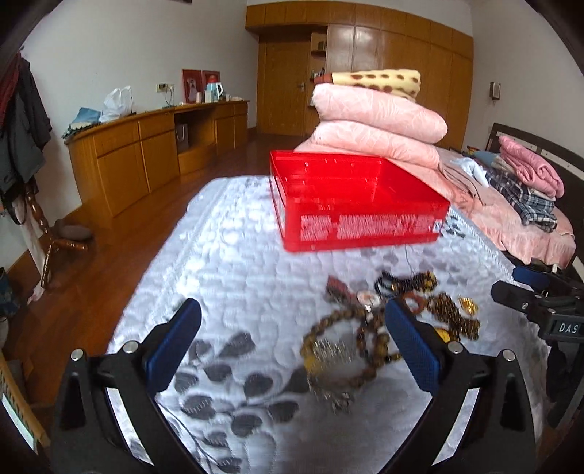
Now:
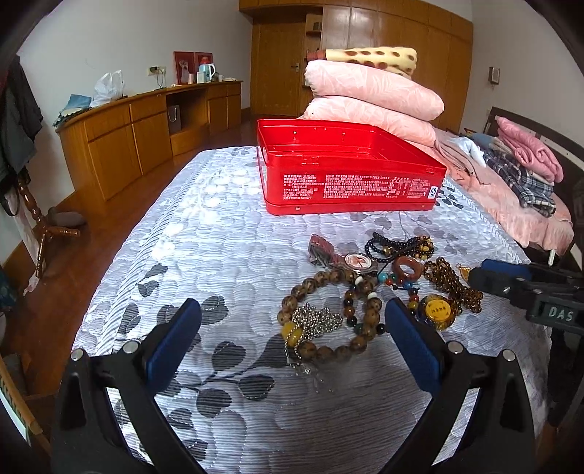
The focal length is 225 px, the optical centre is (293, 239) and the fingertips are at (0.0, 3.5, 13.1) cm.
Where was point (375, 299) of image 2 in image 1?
[384, 334]
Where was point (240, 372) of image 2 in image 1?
[269, 398]
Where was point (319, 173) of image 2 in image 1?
[334, 214]
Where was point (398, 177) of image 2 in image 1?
[405, 214]
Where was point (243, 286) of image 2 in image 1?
[267, 323]
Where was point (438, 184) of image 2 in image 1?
[442, 217]
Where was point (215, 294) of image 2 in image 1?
[241, 329]
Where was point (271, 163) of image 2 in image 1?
[289, 206]
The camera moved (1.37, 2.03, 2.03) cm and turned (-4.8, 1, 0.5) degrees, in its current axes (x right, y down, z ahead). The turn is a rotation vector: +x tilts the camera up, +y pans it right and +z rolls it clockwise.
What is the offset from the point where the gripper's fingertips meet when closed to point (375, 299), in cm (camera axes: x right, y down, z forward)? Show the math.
In image 1: (384, 334)
Lens distortion: too large to triangulate
Depth ≈ 14.7 cm
Right of the camera ≈ 5.8 cm
Down from the camera ≈ 4.2 cm
From the fingertips = (right, down, depth) − fingertips = (5.8, 4.2, 14.7) − (0.0, 3.5, 13.1) = (5.8, 0.7, 1.6) cm
Between the fingers? no
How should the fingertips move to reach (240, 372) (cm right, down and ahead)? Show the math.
In image 1: (269, 398)
Lens distortion: too large to triangulate
Depth ≈ 11.7 cm
Right of the camera ≈ -3.2 cm
Down from the camera ≈ 8.1 cm
From the fingertips = (right, down, depth) − fingertips = (-3.2, 8.1, 11.7) − (0.0, 3.5, 13.1) = (-3.2, 4.6, -1.4) cm
Between the fingers? no
